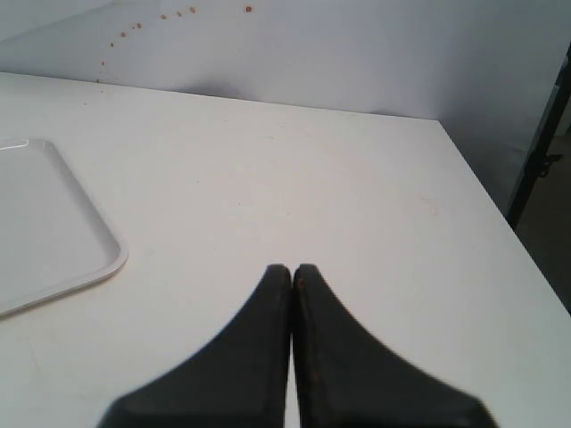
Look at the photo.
The dark stand at x=547, y=142 sits 28.3in from the camera.
From the camera, point x=144, y=111 is more distant than point x=243, y=225 by 7.8in.
Looking through the camera, point x=112, y=193 is about 17.8in away.
